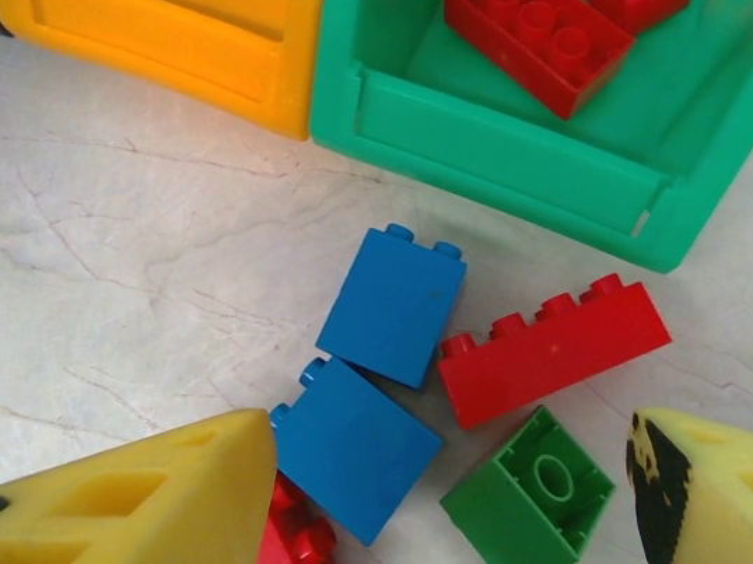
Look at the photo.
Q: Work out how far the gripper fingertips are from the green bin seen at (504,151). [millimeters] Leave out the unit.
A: 91
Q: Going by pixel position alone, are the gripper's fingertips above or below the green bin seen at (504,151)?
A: below
